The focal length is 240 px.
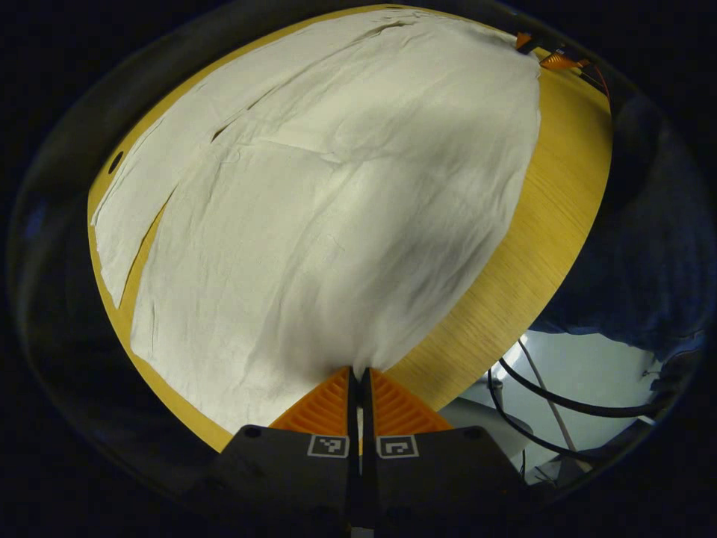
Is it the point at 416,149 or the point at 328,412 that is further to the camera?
the point at 416,149

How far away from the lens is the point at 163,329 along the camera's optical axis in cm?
16.4

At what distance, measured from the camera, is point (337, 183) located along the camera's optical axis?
140 millimetres

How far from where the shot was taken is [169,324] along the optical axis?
163mm

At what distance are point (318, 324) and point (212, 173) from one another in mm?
163

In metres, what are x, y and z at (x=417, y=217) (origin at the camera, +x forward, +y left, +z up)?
(0.132, -0.034, 0.034)

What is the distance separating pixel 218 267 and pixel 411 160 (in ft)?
0.512

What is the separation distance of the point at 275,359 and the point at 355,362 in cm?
5.6

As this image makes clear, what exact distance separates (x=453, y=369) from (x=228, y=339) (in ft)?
0.527

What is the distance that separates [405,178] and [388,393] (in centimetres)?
13.6

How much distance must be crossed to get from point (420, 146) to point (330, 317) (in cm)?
13.6

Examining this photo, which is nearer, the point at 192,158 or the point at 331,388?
the point at 331,388

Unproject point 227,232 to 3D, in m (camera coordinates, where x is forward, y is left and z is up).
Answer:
(0.152, 0.094, 0.030)

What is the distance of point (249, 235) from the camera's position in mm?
149

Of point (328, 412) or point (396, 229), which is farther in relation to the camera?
point (396, 229)

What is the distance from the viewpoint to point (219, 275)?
0.501ft

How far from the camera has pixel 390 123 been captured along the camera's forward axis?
0.134 m

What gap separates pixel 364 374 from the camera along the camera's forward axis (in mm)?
133

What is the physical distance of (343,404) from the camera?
0.319ft

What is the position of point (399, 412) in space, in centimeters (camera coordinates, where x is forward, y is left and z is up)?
(8.8, -1.8, -7.2)

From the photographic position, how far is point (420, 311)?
0.135 metres
